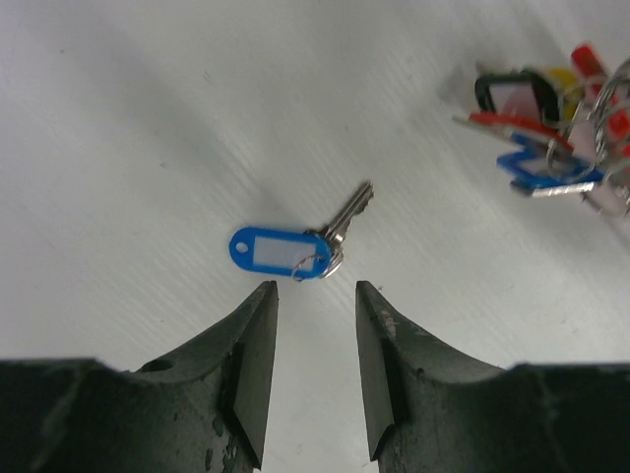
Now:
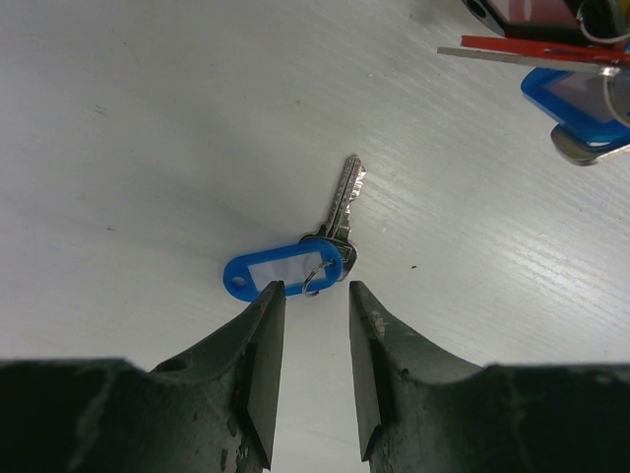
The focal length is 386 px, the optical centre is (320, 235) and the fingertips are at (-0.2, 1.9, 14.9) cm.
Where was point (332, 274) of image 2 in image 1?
[318, 268]
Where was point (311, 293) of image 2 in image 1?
[298, 279]
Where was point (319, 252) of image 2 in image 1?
[315, 246]
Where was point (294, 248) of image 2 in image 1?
[297, 236]
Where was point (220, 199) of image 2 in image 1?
[259, 176]
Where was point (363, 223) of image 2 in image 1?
[356, 236]
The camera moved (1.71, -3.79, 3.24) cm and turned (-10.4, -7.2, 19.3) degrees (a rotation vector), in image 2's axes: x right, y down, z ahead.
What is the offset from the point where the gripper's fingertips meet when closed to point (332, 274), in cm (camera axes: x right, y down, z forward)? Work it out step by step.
Same point in image 1: (318, 268)
Lens distortion: small
Corrected for the turn = (318, 268) rotated by (10.4, 7.2, -19.3) degrees = (365, 190)
Shift in y = 190 - 274 = -84 px
Pixels from centre = 190 - 235 = -45 px
Depth = (focal length × move down - pixels from centre × move ahead) / shift = (386 × (-3.79) - (-45) × 3.24) / (-84) = (-1462.94 - (-145.8)) / (-84) = -1317.14 / (-84) = 15.7 cm
Right of the camera = (x - centre x) × depth / focal length = (332 - 320) × 15.7 / 386 = 0.5 cm
Down from the camera = (y - centre y) × depth / focal length = (274 - 235) × 15.7 / 386 = 1.6 cm
From the fingertips = (right, down, depth) - fingertips = (0.5, 1.6, 15.7) - (-0.2, 1.9, 14.9) = (0.7, -0.3, 0.8) cm
Would closing now pinch that exact spot? maybe
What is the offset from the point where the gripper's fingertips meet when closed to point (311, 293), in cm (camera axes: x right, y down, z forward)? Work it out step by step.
Same point in image 1: (298, 279)
Lens distortion: small
Corrected for the turn = (298, 279) rotated by (10.4, 7.2, -19.3) degrees = (350, 207)
Shift in y = 207 - 293 = -86 px
Pixels from centre = 207 - 235 = -28 px
Depth = (focal length × move down - pixels from centre × move ahead) / shift = (386 × (-3.79) - (-28) × 3.24) / (-86) = (-1462.94 - (-90.72)) / (-86) = -1372.22 / (-86) = 16.0 cm
Right of the camera = (x - centre x) × depth / focal length = (311 - 320) × 16.0 / 386 = -0.4 cm
Down from the camera = (y - centre y) × depth / focal length = (293 - 235) × 16.0 / 386 = 2.4 cm
From the fingertips = (right, down, depth) - fingertips = (-0.4, 2.4, 16.0) - (-0.2, 1.9, 14.9) = (-0.2, 0.5, 1.1) cm
Would closing now pinch that exact spot? maybe
